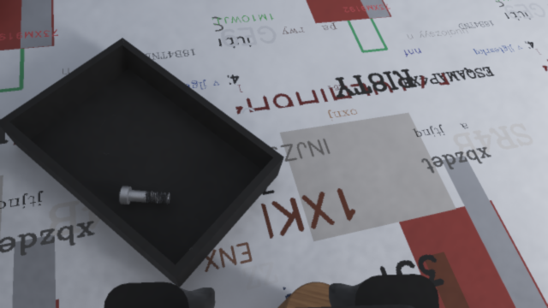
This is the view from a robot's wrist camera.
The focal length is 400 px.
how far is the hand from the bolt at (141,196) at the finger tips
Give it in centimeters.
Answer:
I estimate 16.3cm.
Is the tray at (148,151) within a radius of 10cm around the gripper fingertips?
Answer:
no
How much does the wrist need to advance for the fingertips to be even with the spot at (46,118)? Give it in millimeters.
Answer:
Looks like 157mm.
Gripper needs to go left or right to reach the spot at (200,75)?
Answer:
Left.
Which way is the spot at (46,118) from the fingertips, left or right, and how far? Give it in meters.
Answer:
That's 0.162m left.
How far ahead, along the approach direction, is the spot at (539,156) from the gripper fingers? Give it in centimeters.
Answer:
Around 21.4cm forward.
